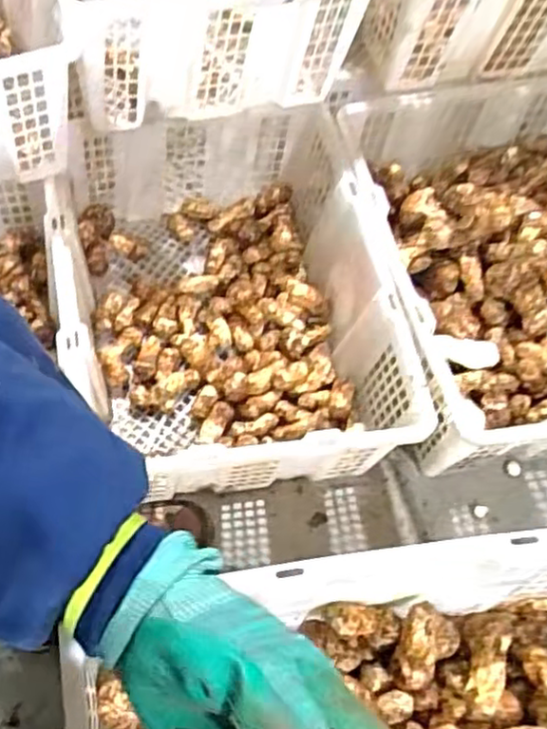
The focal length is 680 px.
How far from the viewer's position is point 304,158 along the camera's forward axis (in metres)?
0.975

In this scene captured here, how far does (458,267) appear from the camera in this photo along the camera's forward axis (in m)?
0.851

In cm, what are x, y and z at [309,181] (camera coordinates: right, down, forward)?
(3.7, -24.5, 100.8)

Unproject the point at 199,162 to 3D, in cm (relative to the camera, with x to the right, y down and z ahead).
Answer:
(-10.9, -26.9, 96.5)

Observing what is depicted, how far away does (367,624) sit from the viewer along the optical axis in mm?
520

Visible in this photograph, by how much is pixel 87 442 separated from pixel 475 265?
2.135 feet

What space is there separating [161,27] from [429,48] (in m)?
0.324

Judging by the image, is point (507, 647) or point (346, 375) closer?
point (507, 647)

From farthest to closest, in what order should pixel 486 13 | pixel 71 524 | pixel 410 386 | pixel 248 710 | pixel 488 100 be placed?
pixel 488 100
pixel 486 13
pixel 410 386
pixel 71 524
pixel 248 710

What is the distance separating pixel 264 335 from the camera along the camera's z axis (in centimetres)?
89.5

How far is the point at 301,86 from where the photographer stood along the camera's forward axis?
2.848ft

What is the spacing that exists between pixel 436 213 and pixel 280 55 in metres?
0.258

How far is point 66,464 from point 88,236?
72.4 centimetres

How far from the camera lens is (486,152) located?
0.964 m

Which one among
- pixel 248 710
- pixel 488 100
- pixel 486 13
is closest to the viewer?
pixel 248 710

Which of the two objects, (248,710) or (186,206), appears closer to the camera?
(248,710)

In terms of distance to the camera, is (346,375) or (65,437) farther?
(346,375)

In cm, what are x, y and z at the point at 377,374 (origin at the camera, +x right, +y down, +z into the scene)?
(10.9, 1.7, 81.6)

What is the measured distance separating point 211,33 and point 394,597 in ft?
1.950

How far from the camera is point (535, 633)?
55.1cm

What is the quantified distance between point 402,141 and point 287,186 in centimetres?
15.7

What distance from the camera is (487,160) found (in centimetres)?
95.8

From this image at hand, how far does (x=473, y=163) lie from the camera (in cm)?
95.7
